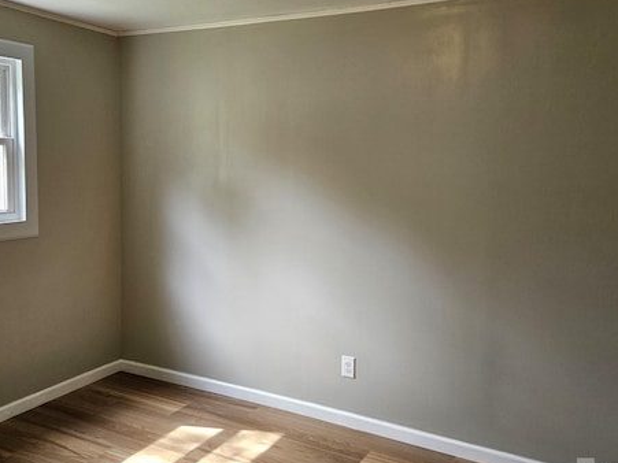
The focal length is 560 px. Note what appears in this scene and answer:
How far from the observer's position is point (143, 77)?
377 centimetres

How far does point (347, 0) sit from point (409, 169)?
97cm

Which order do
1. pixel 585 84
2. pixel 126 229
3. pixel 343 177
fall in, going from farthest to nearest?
pixel 126 229 → pixel 343 177 → pixel 585 84

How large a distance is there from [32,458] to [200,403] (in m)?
1.04

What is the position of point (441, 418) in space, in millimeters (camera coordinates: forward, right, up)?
(3099, 715, -1009)

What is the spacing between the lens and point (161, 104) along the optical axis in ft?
12.3

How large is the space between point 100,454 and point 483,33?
2.92m

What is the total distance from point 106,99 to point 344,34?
1.74 meters

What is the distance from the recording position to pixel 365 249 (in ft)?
10.5

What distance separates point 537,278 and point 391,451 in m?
1.21

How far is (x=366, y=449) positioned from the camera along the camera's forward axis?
3088 millimetres

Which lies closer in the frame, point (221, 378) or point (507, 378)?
point (507, 378)

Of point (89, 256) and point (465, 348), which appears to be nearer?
point (465, 348)

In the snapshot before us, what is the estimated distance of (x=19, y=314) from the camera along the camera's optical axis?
3276mm

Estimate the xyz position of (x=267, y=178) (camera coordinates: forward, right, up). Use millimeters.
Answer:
(3430, -257, 328)

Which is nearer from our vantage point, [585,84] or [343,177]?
[585,84]

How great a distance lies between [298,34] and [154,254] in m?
1.79

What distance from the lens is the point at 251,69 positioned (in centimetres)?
340

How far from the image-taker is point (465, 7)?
9.28 feet

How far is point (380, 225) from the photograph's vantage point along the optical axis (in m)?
3.14

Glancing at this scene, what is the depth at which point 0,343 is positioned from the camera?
3.17 m

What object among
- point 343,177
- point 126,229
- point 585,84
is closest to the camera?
point 585,84

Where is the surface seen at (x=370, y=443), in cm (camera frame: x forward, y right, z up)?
(317, 34, -117)
